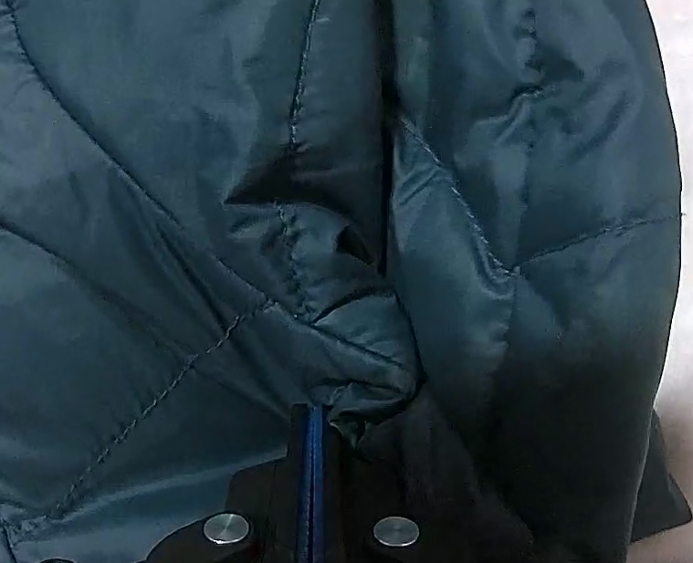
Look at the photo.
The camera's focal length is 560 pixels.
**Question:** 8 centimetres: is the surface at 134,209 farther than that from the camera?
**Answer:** yep

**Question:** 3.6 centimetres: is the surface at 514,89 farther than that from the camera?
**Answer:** yep

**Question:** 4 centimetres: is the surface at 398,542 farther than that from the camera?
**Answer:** yep

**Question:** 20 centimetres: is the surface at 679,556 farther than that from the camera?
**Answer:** nope

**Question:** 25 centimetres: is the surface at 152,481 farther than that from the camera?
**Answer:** nope

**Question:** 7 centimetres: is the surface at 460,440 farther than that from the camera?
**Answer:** yep

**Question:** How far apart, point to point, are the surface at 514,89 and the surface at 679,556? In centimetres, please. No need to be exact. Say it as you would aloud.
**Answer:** eleven centimetres

